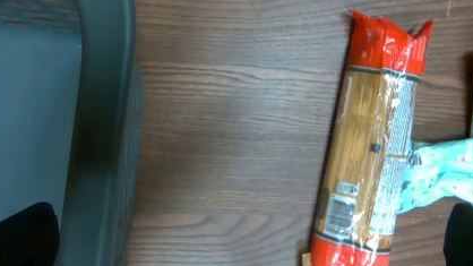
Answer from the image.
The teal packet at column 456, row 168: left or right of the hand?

From what I can see, right.

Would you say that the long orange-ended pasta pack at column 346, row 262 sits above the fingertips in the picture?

No.

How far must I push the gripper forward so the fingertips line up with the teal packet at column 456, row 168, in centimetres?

Close to 24.4 centimetres.

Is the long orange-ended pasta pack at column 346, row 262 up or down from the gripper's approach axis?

Move down.

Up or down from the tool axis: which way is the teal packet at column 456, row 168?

The gripper should go down.

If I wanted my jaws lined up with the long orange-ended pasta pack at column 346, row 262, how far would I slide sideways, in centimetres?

From here, 10.4 centimetres right.

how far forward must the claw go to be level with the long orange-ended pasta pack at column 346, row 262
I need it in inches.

Still 7.5 inches.

